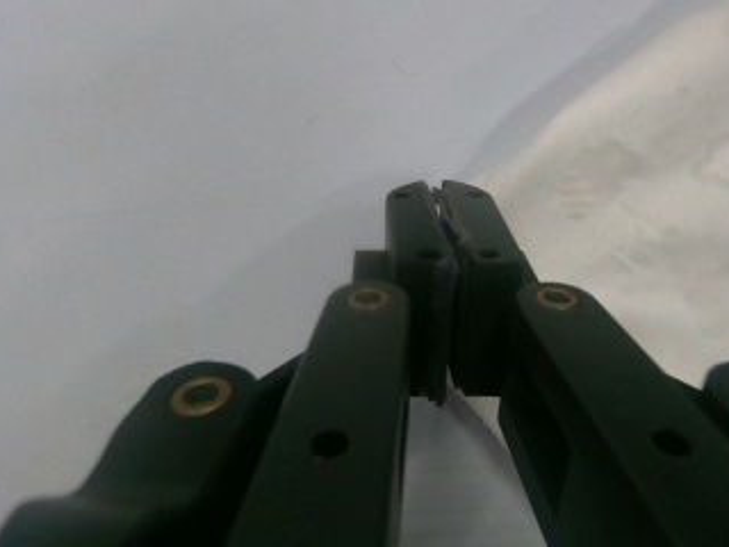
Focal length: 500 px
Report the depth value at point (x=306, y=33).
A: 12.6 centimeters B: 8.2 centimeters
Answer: A
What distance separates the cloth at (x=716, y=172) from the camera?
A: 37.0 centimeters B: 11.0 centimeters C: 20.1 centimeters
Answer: B
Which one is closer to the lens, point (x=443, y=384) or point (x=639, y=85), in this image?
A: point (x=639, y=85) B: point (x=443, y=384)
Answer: B
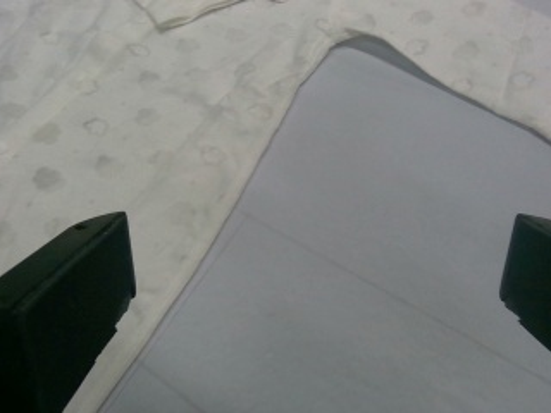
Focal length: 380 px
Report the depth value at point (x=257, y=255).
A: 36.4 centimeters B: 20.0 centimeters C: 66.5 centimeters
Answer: B
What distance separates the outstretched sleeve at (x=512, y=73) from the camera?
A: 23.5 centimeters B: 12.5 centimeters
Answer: A
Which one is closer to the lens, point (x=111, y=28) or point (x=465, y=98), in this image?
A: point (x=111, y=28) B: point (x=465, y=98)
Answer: B
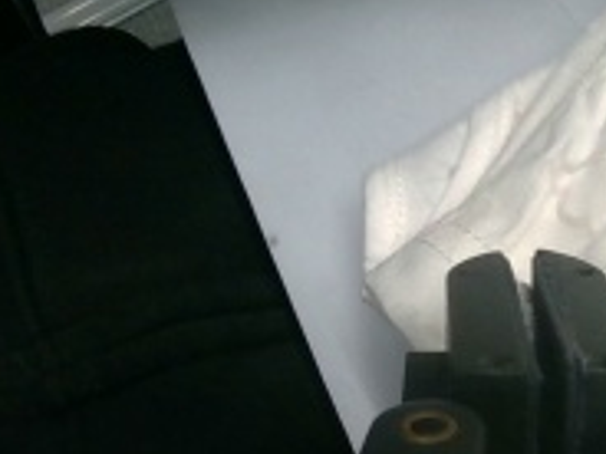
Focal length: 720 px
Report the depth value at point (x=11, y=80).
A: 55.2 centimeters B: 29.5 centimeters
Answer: B
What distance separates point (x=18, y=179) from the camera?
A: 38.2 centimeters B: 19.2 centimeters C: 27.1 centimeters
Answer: C
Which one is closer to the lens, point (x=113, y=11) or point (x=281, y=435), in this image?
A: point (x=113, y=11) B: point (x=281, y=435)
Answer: B
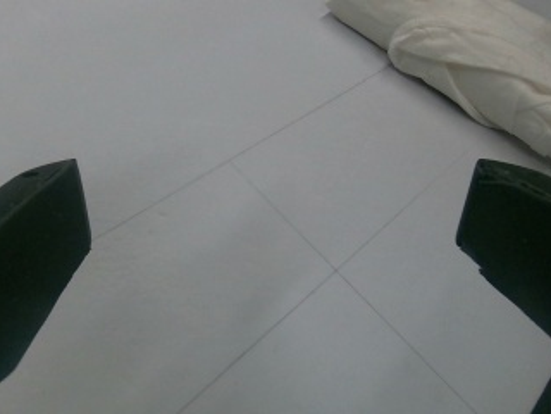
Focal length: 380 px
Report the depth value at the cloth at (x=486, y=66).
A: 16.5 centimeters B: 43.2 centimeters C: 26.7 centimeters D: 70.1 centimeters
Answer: C
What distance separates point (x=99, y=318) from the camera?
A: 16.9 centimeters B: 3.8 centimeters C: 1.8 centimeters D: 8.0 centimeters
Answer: A
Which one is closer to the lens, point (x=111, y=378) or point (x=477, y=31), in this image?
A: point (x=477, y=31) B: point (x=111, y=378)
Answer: B
